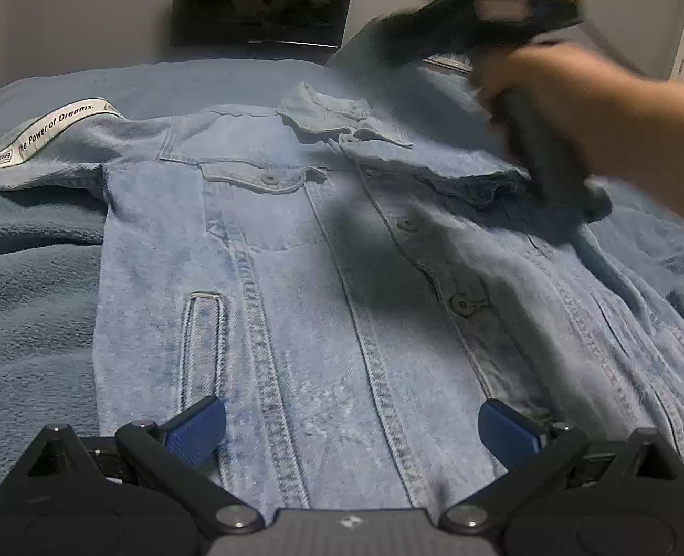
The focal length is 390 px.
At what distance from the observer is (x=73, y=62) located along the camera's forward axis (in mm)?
1450

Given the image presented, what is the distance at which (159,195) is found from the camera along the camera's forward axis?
0.281 m

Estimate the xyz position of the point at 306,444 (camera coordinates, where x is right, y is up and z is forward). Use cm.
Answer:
(-1.6, -7.5, 16.6)

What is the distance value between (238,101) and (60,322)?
533 mm

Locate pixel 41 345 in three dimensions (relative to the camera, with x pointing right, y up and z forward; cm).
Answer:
(-16.2, -3.2, 16.4)

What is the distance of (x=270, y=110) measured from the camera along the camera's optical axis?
1.793 feet

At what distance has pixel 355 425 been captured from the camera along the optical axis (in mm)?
180

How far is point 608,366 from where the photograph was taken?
0.760 feet

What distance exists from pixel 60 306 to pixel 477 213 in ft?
1.283

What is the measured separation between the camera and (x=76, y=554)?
3.8 cm

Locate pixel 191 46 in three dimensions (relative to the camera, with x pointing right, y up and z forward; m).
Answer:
(-0.693, 1.088, 1.508)

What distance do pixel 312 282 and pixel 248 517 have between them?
19.9cm

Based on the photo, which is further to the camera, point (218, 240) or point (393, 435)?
point (218, 240)

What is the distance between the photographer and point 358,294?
0.253 metres

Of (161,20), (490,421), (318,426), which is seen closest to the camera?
(490,421)

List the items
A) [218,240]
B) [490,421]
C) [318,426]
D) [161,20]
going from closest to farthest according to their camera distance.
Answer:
[490,421], [318,426], [218,240], [161,20]

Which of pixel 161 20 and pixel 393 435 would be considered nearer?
pixel 393 435

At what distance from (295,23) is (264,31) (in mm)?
141

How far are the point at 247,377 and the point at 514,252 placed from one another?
9.86 inches

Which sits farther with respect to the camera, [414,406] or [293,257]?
[293,257]

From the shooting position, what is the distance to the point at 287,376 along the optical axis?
0.193 m

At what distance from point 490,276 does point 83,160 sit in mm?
400

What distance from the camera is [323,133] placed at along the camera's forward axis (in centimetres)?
47.6
